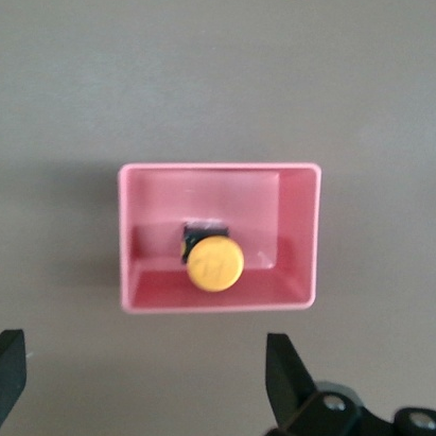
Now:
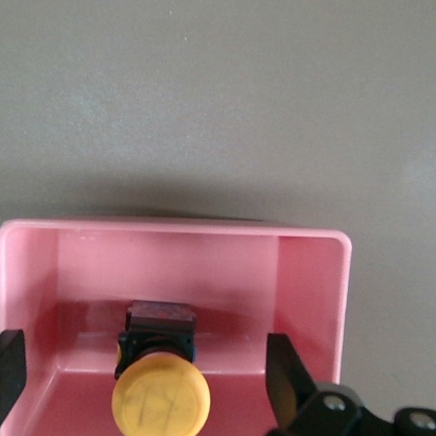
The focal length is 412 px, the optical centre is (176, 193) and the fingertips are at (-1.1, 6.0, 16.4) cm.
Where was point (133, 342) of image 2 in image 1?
[192, 239]
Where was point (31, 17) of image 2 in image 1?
[112, 37]
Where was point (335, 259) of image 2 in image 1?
[311, 184]
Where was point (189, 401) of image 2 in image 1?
[231, 261]
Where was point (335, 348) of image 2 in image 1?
[313, 242]
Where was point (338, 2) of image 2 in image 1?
[313, 19]
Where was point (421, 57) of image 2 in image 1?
[370, 53]
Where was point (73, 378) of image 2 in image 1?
[150, 273]
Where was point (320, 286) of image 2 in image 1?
[303, 202]
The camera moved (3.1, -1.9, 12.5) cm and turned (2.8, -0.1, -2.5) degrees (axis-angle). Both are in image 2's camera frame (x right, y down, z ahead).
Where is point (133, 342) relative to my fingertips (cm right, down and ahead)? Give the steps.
Match in image 1: (192, 239)
Lens distortion: small
Corrected for the turn = (192, 239) rotated by (-2.8, 0.1, 2.5) degrees = (190, 260)
Parallax in y = 260 - 342 = -82 px
Pixels from centre = 260 - 193 = 67 px
Depth = (focal length * move down - pixels from centre * move ahead) / parallax = (412 * (-1.9) - 67 * 12.5) / (-82) = (-782.8 - 837.5) / (-82) = -1620.3 / (-82) = 19.8 cm
Right of the camera = (x - centre x) * depth / focal length = (133 - 176) * 19.8 / 412 = -2.1 cm
Down from the camera = (y - centre y) * depth / focal length = (342 - 193) * 19.8 / 412 = 7.2 cm
Offset = (right, down, depth) - fingertips = (-2.1, 7.2, 19.8) - (-1.1, 6.0, 16.4) = (-1.0, 1.2, 3.4) cm
Between the fingers? no
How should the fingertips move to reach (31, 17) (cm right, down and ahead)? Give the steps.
Match in image 1: (112, 37)
Lens distortion: small
Corrected for the turn = (112, 37) rotated by (-2.8, 0.1, 2.5) degrees = (120, 57)
Parallax in x = 120 - 31 = 89 px
Pixels from centre = 120 - 176 = -56 px
Depth = (focal length * move right - pixels from centre * move ahead) / parallax = (412 * 3.1 - (-56) * 12.5) / 89 = (1277.2 - (-700)) / 89 = 1977.2 / 89 = 22.2 cm
Right of the camera = (x - centre x) * depth / focal length = (31 - 176) * 22.2 / 412 = -7.8 cm
Down from the camera = (y - centre y) * depth / focal length = (17 - 193) * 22.2 / 412 = -9.5 cm
Offset = (right, down, depth) - fingertips = (-7.8, -9.5, 22.2) - (-1.1, 6.0, 16.4) = (-6.7, -15.5, 5.8) cm
Between the fingers? no
